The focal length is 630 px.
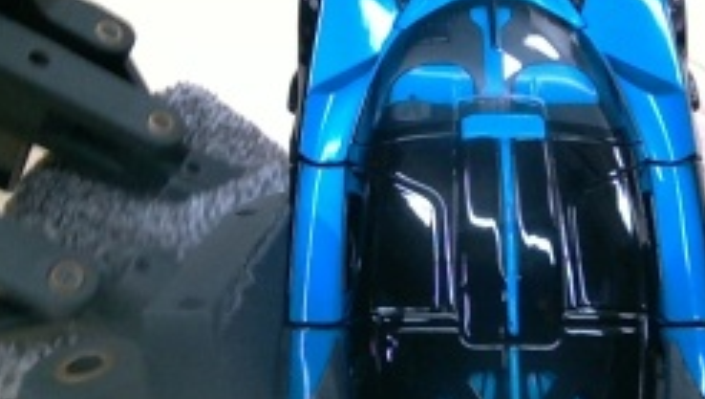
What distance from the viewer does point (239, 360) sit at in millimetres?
71

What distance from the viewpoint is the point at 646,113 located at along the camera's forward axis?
82mm

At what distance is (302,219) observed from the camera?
8.4 centimetres

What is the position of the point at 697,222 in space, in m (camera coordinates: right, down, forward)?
(0.046, 0.003, 0.078)

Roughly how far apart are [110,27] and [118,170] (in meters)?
0.03

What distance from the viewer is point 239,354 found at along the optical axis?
2.79 inches

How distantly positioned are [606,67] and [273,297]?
0.06m

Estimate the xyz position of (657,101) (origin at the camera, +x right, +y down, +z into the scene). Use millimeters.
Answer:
(43, -14, 82)

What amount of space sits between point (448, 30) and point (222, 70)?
16.0 centimetres

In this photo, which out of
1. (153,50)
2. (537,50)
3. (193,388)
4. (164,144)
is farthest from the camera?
(153,50)

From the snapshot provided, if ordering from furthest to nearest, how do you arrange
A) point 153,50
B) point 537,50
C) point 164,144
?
point 153,50 → point 164,144 → point 537,50

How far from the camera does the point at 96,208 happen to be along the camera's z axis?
0.13 metres

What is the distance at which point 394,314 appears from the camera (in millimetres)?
80

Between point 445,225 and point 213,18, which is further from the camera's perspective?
point 213,18

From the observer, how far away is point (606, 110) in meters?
0.08

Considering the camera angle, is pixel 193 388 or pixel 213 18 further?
pixel 213 18

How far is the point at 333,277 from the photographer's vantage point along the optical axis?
0.08 meters

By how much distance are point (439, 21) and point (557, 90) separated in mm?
20

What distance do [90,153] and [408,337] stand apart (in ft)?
0.28

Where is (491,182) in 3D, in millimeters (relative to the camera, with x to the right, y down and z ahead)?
(18, -2, 80)

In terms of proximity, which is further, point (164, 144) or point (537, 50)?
point (164, 144)

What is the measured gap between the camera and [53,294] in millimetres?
103
